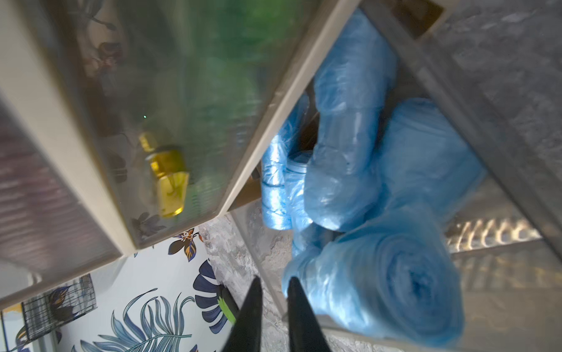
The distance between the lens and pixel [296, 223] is 6.4 inches.
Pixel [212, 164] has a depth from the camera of 4.6 inches.
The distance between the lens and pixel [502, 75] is 3.9 inches.
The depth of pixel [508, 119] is 4.0 inches.
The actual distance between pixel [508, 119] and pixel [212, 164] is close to 5.9 inches.
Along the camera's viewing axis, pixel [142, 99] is 2.6 inches out.
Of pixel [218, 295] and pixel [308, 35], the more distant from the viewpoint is pixel [218, 295].
